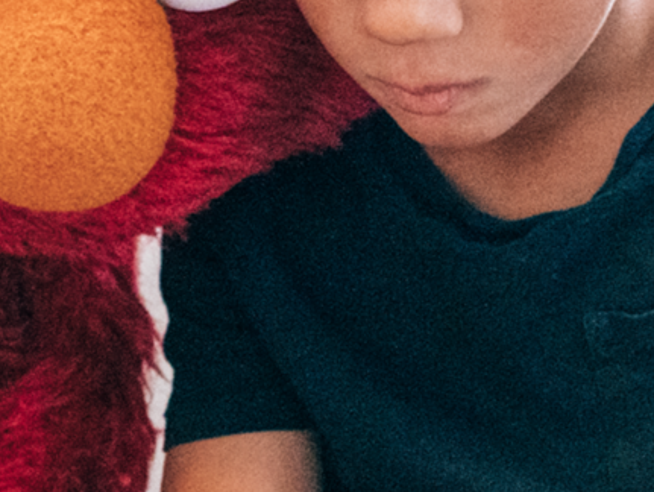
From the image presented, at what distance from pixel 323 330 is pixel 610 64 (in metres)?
0.18

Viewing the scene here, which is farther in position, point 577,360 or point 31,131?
point 577,360

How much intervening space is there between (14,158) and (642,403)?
300 mm

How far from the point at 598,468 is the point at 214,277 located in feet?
0.66

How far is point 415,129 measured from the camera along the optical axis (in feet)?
1.84

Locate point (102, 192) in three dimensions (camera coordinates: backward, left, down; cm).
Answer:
(-51, 8, -2)

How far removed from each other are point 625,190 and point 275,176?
0.54 feet

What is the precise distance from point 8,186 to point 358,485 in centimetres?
26

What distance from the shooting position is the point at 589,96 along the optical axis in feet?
2.10

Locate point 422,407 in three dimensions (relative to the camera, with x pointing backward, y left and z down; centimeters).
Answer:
(-66, -4, 7)

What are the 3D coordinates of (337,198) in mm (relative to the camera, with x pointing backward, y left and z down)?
(-668, -5, -23)

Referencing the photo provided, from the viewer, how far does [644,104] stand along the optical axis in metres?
0.64

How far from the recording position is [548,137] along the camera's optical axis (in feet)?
2.11

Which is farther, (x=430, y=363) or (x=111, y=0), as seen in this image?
(x=430, y=363)

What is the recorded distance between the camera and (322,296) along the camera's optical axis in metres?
0.67

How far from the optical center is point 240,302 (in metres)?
0.69

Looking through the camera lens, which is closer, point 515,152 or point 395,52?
point 395,52

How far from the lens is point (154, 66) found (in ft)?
1.66

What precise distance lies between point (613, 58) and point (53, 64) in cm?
28

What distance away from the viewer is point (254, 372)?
683 millimetres

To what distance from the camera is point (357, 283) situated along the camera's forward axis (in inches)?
26.1
